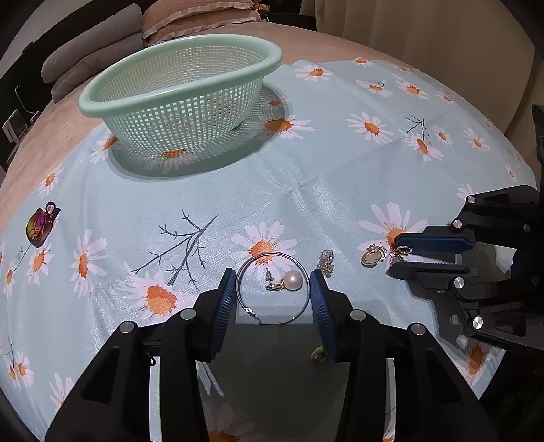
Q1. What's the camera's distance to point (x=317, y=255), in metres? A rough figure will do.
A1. 0.13 metres

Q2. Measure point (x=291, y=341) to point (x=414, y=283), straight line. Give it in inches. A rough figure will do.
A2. 4 inches

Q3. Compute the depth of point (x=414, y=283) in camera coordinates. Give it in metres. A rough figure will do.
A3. 0.11 metres

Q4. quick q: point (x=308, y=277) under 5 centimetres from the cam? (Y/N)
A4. N

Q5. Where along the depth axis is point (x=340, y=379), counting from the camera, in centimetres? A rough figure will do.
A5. 9 centimetres

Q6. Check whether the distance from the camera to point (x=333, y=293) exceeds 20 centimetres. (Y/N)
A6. N

